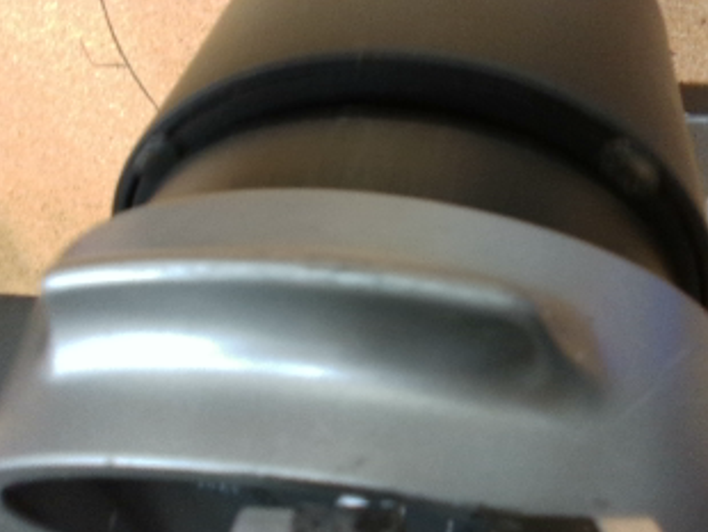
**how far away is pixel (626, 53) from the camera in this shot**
approx. 12.0 cm

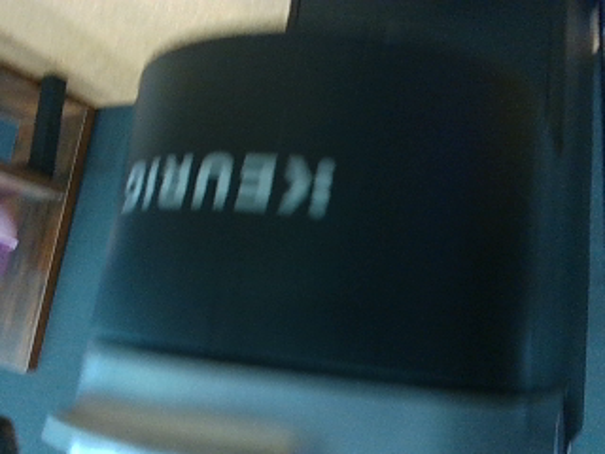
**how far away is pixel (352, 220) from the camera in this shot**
approx. 11.4 cm

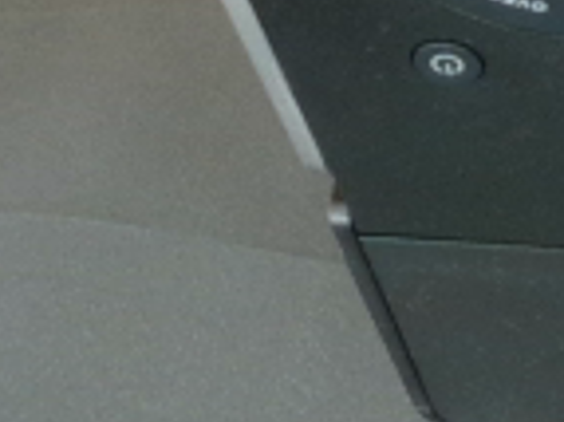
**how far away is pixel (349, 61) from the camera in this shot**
approx. 20.5 cm

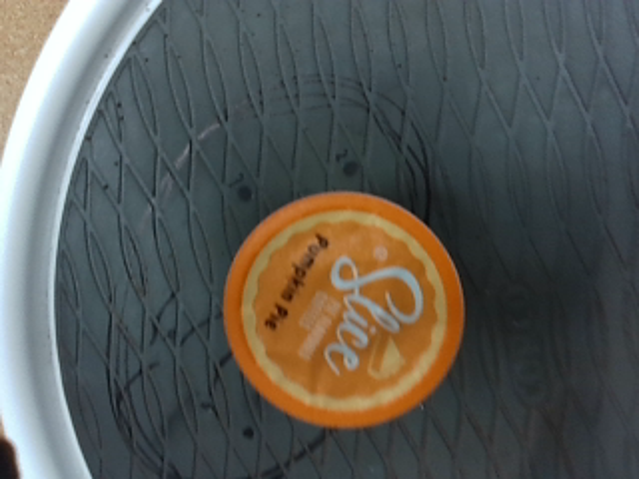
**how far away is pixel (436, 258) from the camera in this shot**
approx. 12.6 cm

